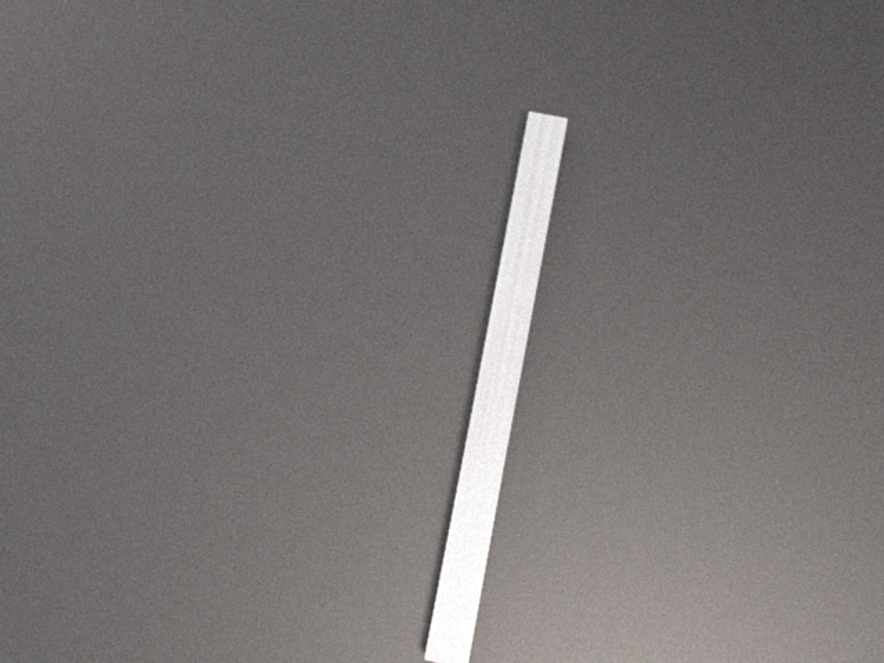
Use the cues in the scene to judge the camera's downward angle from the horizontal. 81°
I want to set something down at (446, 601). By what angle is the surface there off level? 0°
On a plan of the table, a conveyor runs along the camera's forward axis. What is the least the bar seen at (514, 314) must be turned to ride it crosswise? 79°
